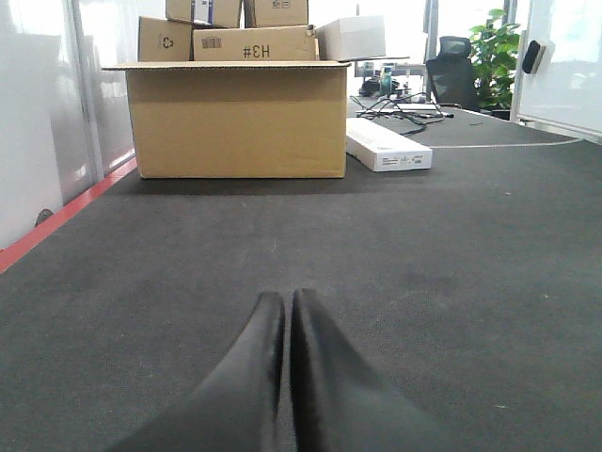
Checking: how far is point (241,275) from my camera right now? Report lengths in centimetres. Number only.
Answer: 57.3
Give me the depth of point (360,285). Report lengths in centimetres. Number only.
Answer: 54.1
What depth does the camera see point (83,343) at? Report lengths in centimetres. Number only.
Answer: 44.1
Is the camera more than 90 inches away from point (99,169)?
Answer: no
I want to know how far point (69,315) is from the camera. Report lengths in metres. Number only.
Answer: 0.486
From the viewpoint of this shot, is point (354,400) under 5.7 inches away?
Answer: yes
